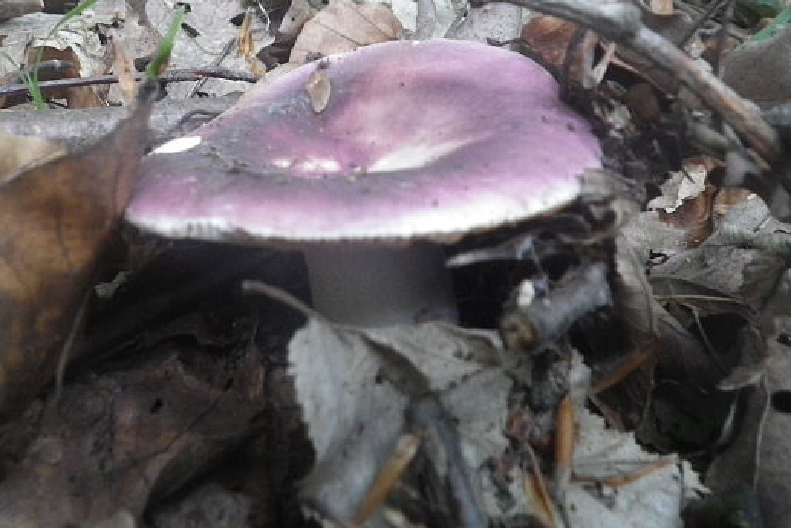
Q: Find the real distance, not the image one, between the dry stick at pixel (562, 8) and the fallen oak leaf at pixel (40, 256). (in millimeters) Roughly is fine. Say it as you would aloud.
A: Ninety-eight millimetres.
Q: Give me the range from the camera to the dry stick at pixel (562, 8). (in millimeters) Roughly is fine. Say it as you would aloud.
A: One hundred ninety-three millimetres.
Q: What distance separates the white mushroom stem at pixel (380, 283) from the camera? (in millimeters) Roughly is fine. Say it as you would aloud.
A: Two hundred thirteen millimetres.
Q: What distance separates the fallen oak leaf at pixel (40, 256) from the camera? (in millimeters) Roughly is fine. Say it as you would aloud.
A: One hundred eighty-three millimetres.
